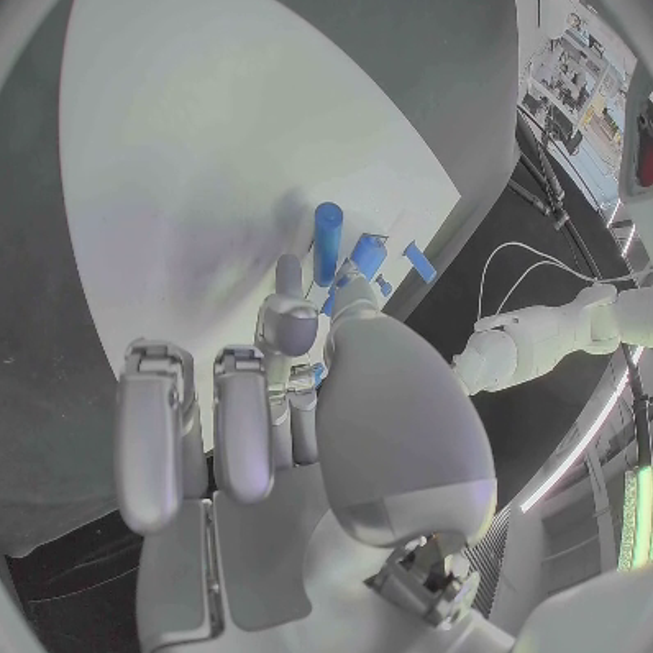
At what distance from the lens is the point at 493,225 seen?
558 millimetres

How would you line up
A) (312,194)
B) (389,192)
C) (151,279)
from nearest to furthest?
(151,279)
(312,194)
(389,192)

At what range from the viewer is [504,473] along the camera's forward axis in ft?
2.586

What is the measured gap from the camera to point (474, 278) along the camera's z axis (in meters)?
0.617

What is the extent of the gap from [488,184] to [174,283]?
0.522m

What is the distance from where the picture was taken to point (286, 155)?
8.8 centimetres

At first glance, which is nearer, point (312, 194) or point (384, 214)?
point (312, 194)

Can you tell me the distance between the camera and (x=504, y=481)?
30.96 inches

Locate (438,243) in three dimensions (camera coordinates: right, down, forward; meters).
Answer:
(0.211, -0.125, 0.374)

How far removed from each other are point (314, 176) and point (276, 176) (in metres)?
0.023

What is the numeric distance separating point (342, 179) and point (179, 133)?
0.295ft

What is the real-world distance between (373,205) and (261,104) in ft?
0.360

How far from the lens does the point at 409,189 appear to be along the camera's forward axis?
0.174 meters

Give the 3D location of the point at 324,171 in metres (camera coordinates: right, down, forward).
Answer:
(-0.001, -0.067, 0.108)

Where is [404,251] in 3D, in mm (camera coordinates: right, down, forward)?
(95, -73, 256)

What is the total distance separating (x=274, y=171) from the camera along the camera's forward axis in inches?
3.57

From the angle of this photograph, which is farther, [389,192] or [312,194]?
[389,192]

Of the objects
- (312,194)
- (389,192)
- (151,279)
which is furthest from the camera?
(389,192)

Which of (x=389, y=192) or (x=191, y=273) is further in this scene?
(x=389, y=192)

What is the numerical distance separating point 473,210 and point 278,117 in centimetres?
48.9

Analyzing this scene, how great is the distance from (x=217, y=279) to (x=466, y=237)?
67.9cm

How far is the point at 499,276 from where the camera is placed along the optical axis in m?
0.566

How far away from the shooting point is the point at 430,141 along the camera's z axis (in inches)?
5.78
